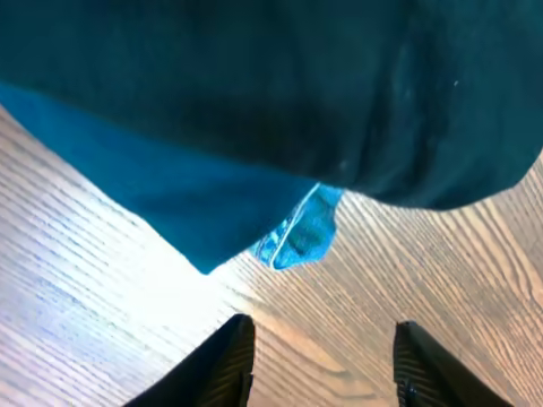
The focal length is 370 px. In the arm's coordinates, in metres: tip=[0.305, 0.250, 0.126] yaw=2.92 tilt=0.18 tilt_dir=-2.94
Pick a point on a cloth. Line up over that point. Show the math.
Cloth: pixel (294, 247)
Spot straight below the gripper: (289, 176)
Offset right in the image ≈ -0.001 m
Offset up in the image ≈ -0.027 m
Image right, in the arm's axes = (cos(yaw), sin(yaw)) = (cos(2.92), sin(2.92)) = (-0.976, 0.220)
Image up, in the arm's axes = (-sin(yaw), cos(yaw)) = (-0.220, -0.976)
Move = offset right × image right + offset up × image up = -0.001 × (-0.976, 0.220) + (-0.027) × (-0.220, -0.976) = (0.007, 0.026) m
New position = tip + move = (0.305, 0.250) + (0.007, 0.026) = (0.312, 0.276) m
Length of the move = √(0.007² + 0.026²) = 0.027 m
Lined up before moving (within 0.02 m)? 0.027 ≥ 0.02, so no
